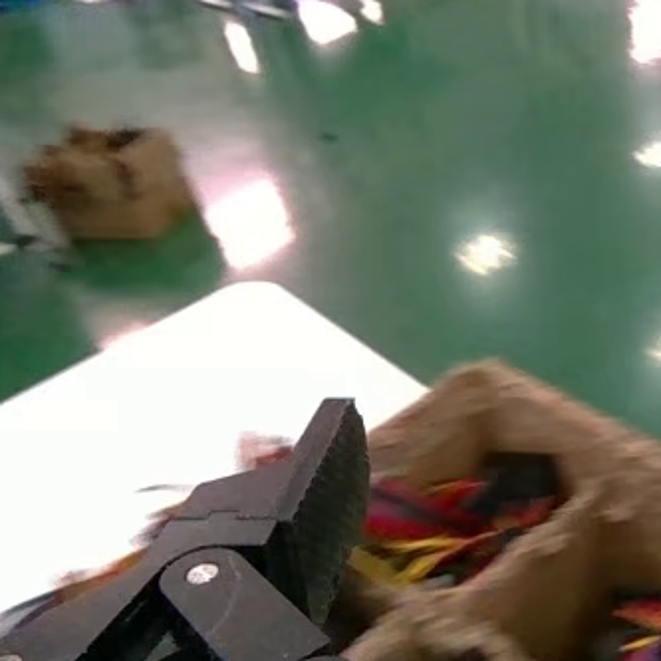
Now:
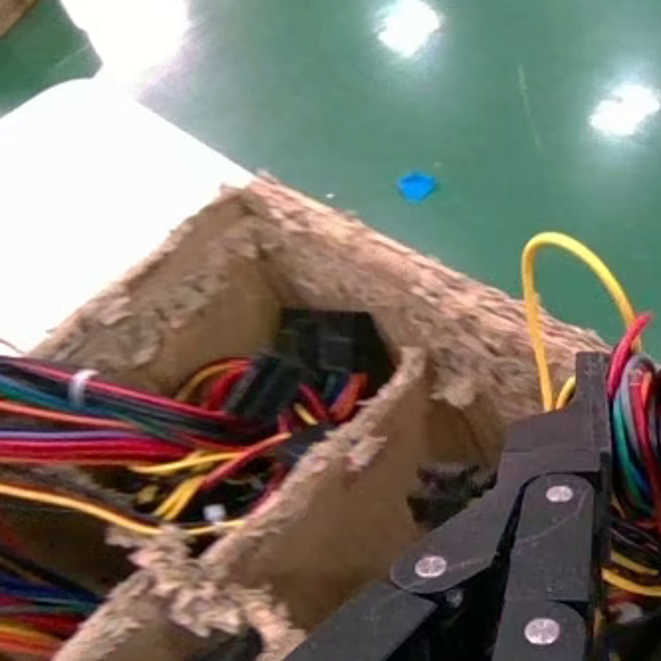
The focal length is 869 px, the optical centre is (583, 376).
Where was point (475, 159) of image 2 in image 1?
[554, 375]
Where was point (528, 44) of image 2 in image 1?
[609, 280]
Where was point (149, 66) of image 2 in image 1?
[274, 272]
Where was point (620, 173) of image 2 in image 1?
out of view
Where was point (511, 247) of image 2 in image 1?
hidden
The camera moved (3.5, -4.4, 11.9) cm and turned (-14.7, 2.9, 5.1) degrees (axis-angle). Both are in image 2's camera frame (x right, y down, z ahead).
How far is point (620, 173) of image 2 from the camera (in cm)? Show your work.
In image 1: out of view, so can't triangulate
Depth ≈ 163.0 cm
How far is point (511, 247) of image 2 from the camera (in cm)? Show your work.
In image 1: hidden, so can't triangulate
Depth ≈ 155.7 cm
